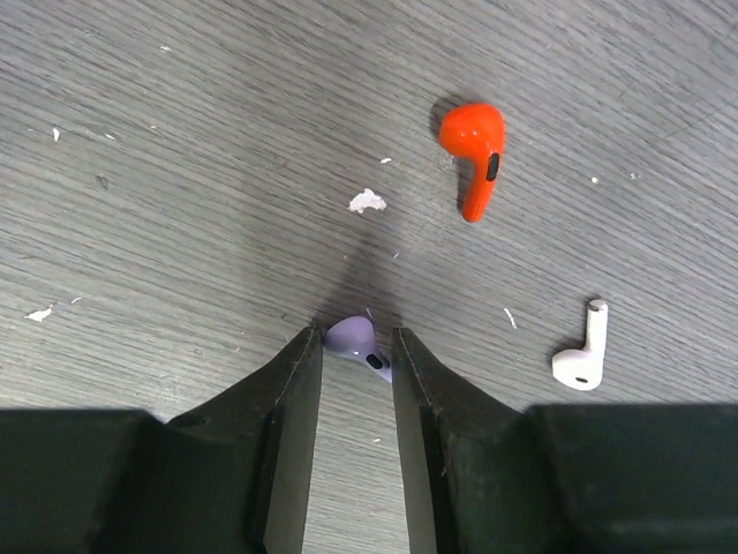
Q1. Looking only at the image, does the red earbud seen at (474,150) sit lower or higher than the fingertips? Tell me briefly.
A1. In the image, the red earbud seen at (474,150) appears higher than the fingertips.

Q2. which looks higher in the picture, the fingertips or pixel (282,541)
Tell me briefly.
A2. In the picture, the fingertips appear higher than pixel (282,541).

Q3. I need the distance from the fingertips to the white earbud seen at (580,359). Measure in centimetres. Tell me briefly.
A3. Around 8 cm to the white earbud seen at (580,359).

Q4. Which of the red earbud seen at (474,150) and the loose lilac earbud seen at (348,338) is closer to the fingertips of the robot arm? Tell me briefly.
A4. the loose lilac earbud

